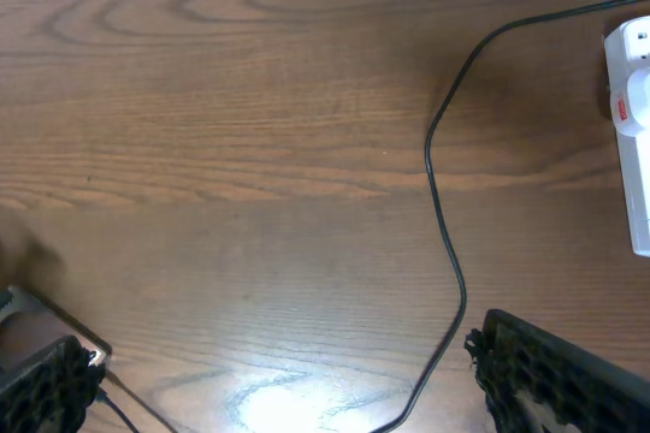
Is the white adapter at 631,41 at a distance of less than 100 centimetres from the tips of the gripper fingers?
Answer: yes
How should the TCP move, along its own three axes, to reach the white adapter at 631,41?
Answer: right: 30.8 centimetres, up: 6.8 centimetres and forward: 29.4 centimetres
